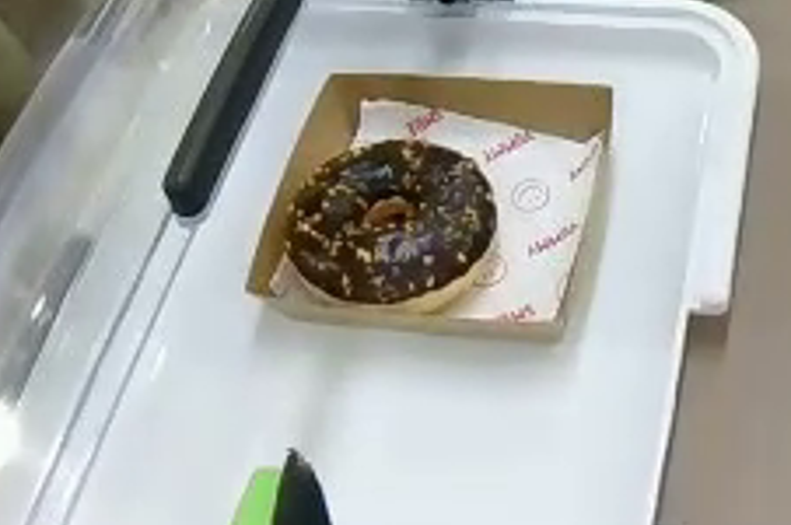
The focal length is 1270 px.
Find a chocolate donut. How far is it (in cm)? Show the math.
Position in the image: (397, 215)
Edges: (288, 225), (495, 225)
Size in pixels = 495 - 288 = 207 px
Physical size ≈ 9.0 cm
Distance from the camera = focal length * physical size / size in pixels = 1270 * 9.0 / 207 = 55.2 cm
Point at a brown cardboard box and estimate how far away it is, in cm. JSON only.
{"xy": [568, 110], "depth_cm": 59.0}
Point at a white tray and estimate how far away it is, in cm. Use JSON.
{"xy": [488, 467], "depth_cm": 48.1}
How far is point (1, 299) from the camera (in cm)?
37.8
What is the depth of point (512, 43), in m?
0.63
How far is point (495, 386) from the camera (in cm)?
50.8
